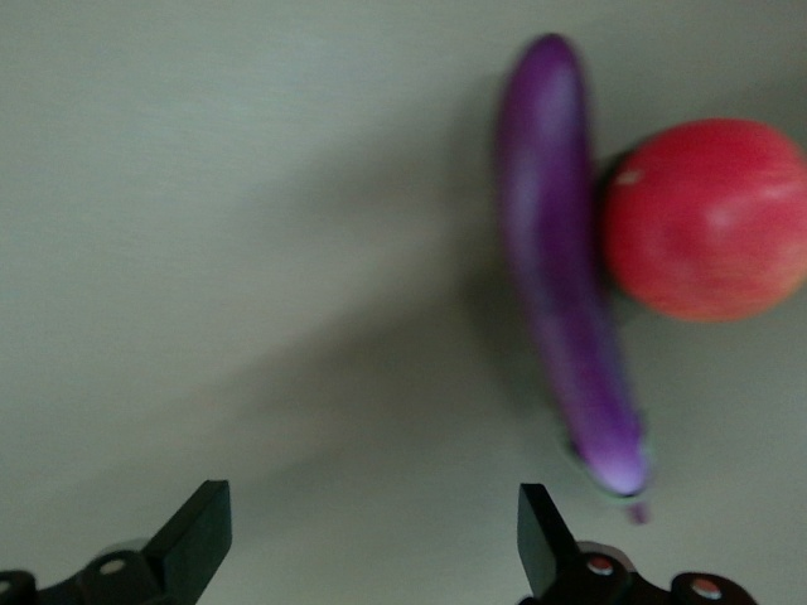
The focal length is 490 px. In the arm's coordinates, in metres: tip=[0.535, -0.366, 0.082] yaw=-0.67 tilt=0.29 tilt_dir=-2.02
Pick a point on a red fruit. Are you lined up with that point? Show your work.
Red fruit: pixel (704, 217)
Spot straight below the gripper: (374, 369)
Offset right in the picture ≈ 0.123 m
Offset up in the picture ≈ 0.083 m
Picture right, in the arm's axes = (cos(yaw), sin(yaw)) = (cos(-0.67), sin(-0.67)) = (0.784, -0.621)
Picture up, in the arm's axes = (-sin(yaw), cos(yaw)) = (0.621, 0.784)
Move = offset right × picture right + offset up × picture up = 0.123 × (0.784, -0.621) + 0.083 × (0.621, 0.784) = (0.148, -0.011) m
Target = tip + move = (0.535, -0.366) + (0.148, -0.011) = (0.683, -0.377) m
Distance to move = √(0.148² + (-0.011)²) = 0.148 m
Lined up (within 0.02 m)? 0.148 ≥ 0.02, so no
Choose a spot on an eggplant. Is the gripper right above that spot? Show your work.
Eggplant: pixel (545, 175)
Spot straight below the gripper: (374, 369)
Offset right in the picture ≈ 0.071 m
Offset up in the picture ≈ 0.096 m
Picture right, in the arm's axes = (cos(yaw), sin(yaw)) = (cos(-0.67), sin(-0.67)) = (0.784, -0.621)
Picture up, in the arm's axes = (-sin(yaw), cos(yaw)) = (0.621, 0.784)
Move = offset right × picture right + offset up × picture up = 0.071 × (0.784, -0.621) + 0.096 × (0.621, 0.784) = (0.115, 0.031) m
Target = tip + move = (0.535, -0.366) + (0.115, 0.031) = (0.650, -0.335) m
Distance to move = √(0.115² + 0.031²) = 0.119 m
Lined up (within 0.02 m)? 0.119 ≥ 0.02, so no
